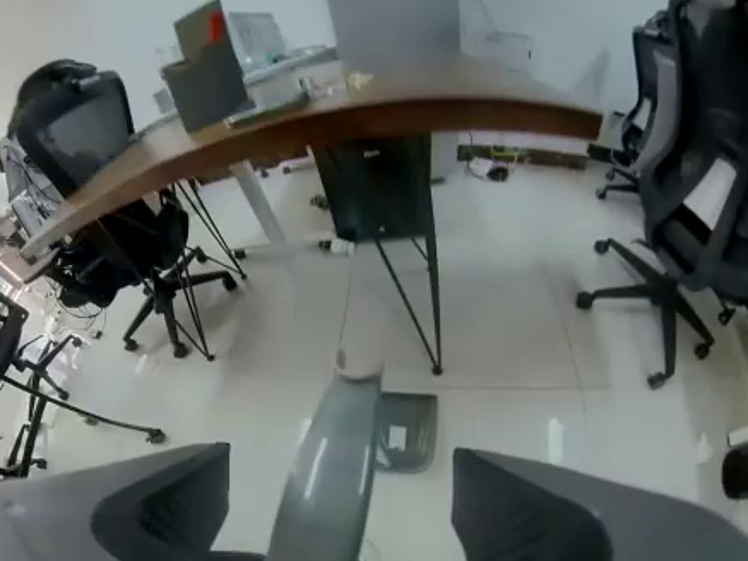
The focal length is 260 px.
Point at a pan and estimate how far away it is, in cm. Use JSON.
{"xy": [401, 431], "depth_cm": 69.3}
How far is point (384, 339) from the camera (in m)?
0.889
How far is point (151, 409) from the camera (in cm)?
91.0
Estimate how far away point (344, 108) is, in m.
0.165
